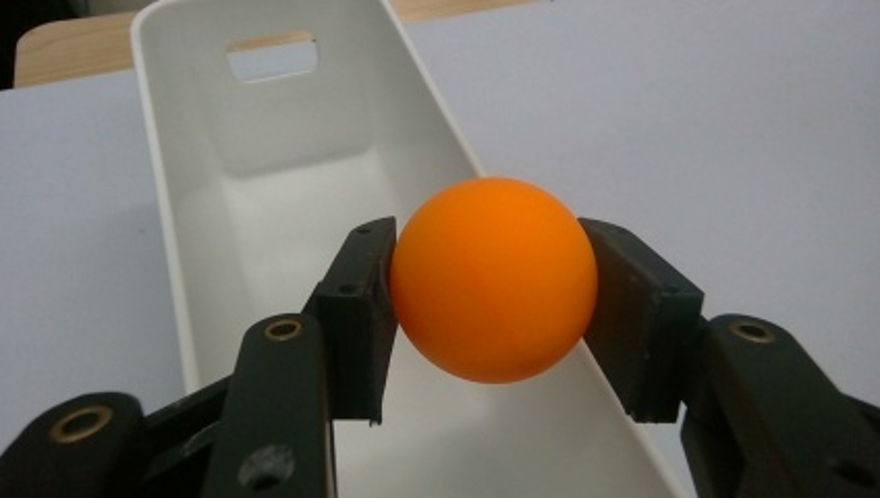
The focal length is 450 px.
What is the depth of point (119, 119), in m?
0.284
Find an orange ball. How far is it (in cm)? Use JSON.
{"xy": [492, 264], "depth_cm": 8.2}
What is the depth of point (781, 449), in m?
0.050
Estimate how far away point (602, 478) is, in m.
0.131
